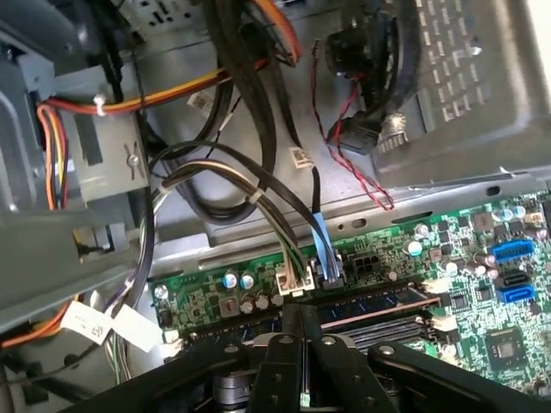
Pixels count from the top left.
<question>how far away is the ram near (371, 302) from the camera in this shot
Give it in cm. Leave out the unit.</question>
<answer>18.2</answer>
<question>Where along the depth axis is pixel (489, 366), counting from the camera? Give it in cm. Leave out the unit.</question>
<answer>19.8</answer>
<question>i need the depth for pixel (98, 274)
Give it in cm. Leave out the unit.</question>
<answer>14.7</answer>
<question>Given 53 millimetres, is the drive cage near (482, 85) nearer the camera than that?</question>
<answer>No</answer>
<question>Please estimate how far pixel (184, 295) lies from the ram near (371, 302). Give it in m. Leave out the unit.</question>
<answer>0.107</answer>
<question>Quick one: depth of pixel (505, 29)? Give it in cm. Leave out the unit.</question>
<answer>7.6</answer>
